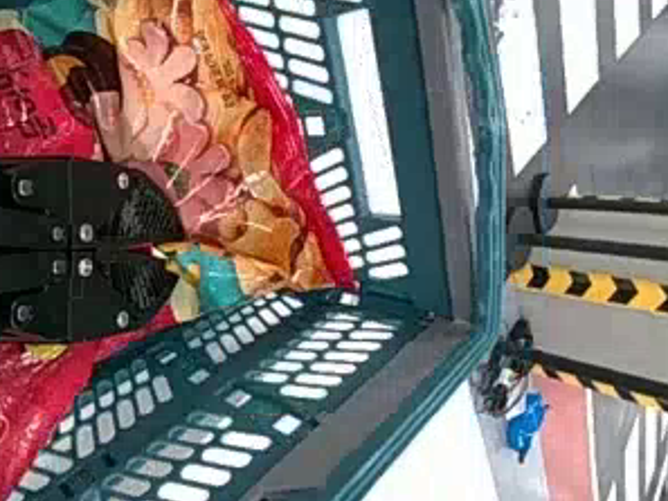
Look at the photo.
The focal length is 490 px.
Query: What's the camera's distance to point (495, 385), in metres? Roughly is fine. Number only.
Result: 2.38
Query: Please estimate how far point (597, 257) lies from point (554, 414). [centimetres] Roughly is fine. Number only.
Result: 146
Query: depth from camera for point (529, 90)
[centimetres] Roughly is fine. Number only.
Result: 230
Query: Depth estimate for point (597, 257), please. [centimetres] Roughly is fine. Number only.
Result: 235
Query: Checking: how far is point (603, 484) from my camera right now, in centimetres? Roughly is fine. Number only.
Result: 474
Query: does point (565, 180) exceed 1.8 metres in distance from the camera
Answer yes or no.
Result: yes
